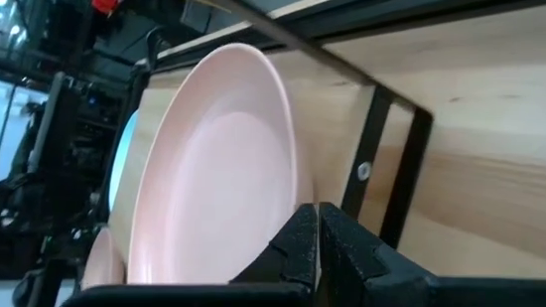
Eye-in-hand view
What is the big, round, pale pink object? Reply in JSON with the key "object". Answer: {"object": "plate"}
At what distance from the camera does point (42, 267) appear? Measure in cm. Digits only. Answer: 60.2
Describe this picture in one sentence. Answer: A close-up, tilted view from a gripper camera shows a pale pink plate on a light wooden surface, with a black metal frame beside it and a dark, cluttered room behind.
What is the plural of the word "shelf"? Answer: The plural of "shelf" is "shelves".
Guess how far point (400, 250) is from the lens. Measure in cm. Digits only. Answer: 14.9
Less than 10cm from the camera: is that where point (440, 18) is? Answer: Nope
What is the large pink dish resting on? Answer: A light wooden surface
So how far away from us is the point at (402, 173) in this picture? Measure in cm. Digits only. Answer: 15.5
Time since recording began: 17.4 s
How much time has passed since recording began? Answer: 17.4 s
